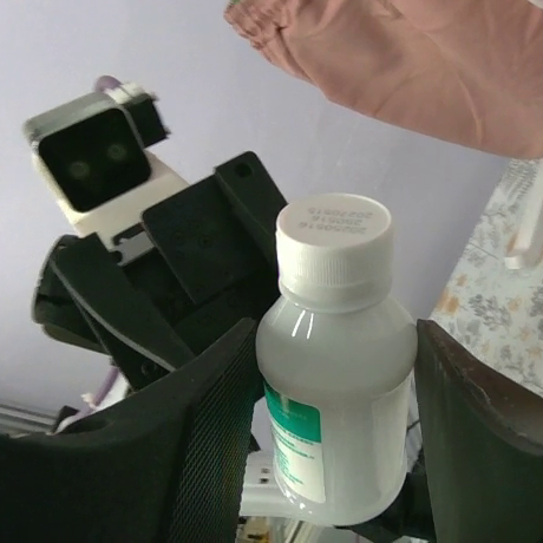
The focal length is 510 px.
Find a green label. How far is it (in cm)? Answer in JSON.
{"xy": [296, 416], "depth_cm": 13.1}
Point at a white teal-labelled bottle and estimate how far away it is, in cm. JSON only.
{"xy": [338, 331], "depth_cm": 12.2}
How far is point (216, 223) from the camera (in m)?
0.24
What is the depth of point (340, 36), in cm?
42.1
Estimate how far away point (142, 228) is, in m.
0.24
